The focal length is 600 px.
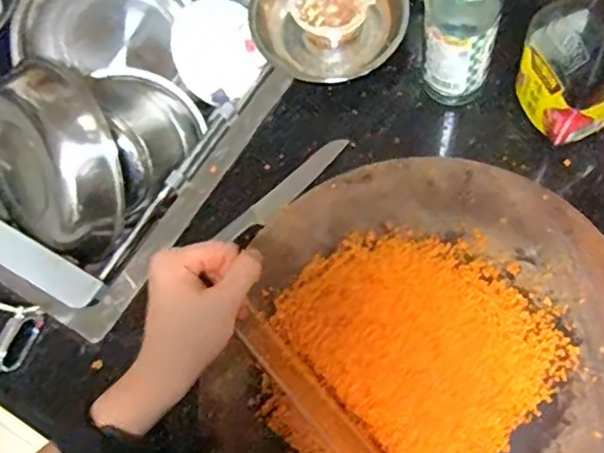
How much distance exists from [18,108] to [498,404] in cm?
47.5

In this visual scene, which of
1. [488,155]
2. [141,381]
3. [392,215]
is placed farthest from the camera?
[488,155]

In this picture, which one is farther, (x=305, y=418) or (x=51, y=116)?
(x=51, y=116)

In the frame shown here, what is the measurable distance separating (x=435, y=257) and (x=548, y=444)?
0.163 metres

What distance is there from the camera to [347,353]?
44.2cm

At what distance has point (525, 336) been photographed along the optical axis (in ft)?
1.410

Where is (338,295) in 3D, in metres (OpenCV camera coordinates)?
(0.030, 0.054, 0.460)

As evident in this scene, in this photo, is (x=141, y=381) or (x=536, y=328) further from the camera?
(x=536, y=328)

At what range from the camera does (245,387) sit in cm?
45.2

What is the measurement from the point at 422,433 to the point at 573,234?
197 mm

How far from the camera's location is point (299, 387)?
443 mm

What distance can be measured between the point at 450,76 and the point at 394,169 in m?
0.102

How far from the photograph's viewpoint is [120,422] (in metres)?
0.354

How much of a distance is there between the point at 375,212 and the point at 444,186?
62mm

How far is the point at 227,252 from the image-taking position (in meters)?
0.386

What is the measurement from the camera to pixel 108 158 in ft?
1.848

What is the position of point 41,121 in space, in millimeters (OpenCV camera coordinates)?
(-220, -90, 560)

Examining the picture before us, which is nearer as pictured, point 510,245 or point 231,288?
point 231,288

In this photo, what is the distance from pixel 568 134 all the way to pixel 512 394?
9.03 inches

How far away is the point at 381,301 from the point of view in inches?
17.78

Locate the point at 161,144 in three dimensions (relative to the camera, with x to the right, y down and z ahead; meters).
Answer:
(-0.131, -0.078, 0.604)

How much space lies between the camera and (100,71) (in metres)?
0.625

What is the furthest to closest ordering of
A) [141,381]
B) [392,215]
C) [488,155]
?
[488,155]
[392,215]
[141,381]
